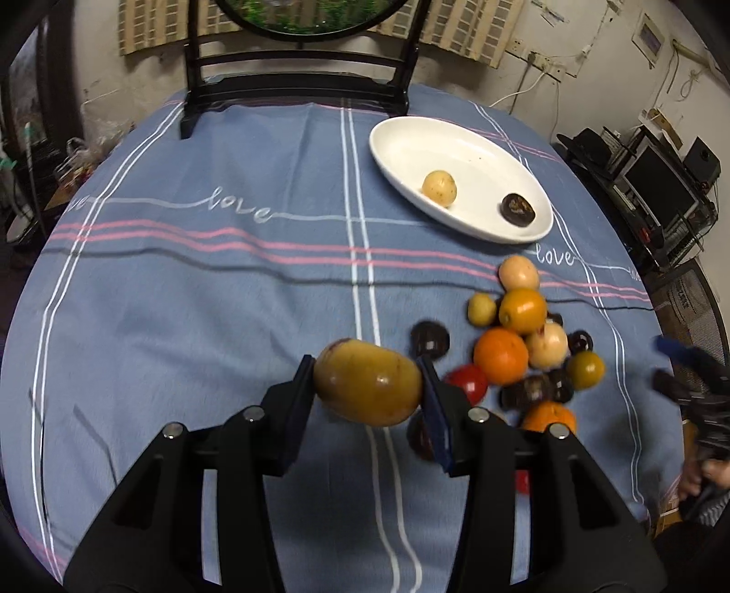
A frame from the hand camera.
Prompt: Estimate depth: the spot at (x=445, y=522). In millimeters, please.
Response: 131 mm

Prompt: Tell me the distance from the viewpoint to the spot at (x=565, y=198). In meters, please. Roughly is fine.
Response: 0.38 m

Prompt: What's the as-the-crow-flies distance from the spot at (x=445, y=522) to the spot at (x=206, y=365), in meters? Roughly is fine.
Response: 0.19 m

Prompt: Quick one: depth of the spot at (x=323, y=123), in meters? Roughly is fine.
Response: 0.36 m

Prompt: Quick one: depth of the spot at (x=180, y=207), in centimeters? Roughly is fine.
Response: 23 cm

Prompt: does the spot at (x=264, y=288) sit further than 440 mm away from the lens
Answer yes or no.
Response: no

